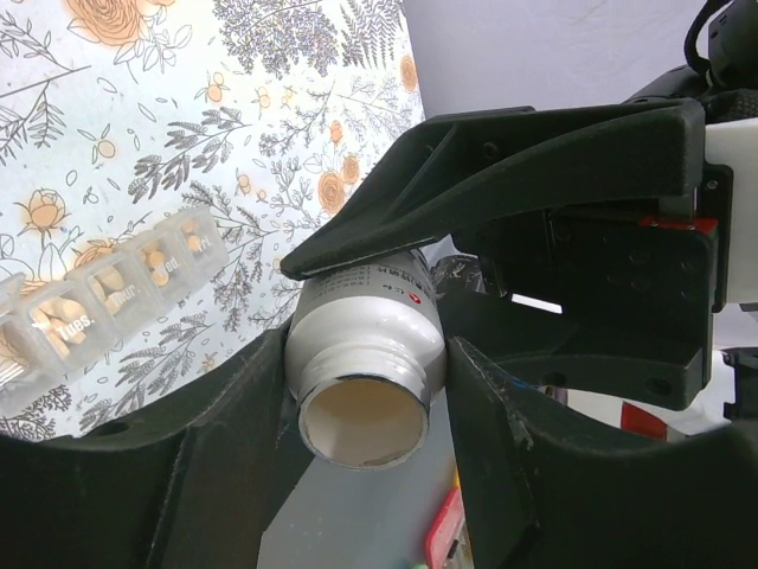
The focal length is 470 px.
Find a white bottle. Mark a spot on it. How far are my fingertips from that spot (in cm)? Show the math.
Where the fingertips would meet: at (365, 345), depth ≈ 14.9 cm
White bottle: at (364, 352), depth ≈ 12.1 cm
Ahead = object depth − fingertip depth = 12.1 − 14.9 = -2.8 cm
Right of the fingertips ≈ 0.0 cm
Down from the fingertips ≈ -0.1 cm
Straight-line distance = √(ahead² + right² + down²) = √((-2.8)² + 0.0² + (-0.1)²) = 2.8 cm
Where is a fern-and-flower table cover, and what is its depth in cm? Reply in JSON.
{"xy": [251, 109], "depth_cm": 33.5}
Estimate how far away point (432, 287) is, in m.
0.162
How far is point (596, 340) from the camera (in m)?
0.164
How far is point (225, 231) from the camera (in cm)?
32.1
